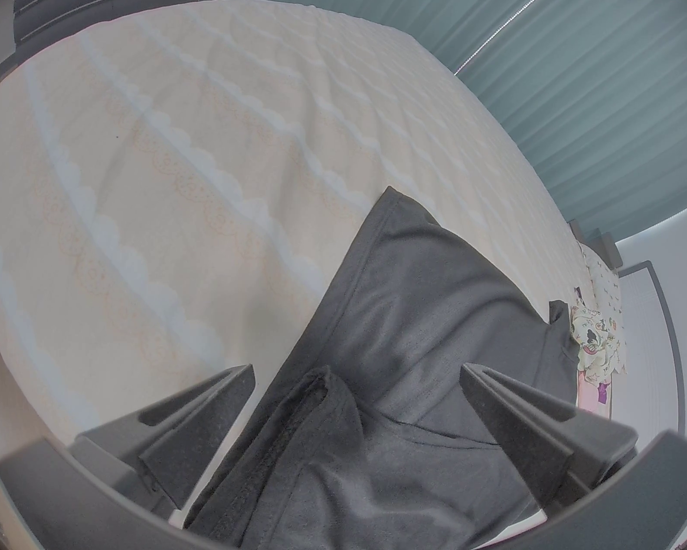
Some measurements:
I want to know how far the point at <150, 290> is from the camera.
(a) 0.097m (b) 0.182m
a
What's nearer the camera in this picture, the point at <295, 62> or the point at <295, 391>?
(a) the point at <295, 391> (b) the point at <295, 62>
a
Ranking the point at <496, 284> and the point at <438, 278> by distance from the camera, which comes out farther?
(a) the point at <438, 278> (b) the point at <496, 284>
b
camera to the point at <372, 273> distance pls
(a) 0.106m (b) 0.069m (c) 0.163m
c
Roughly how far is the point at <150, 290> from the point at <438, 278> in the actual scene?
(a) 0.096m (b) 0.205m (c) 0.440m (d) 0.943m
b
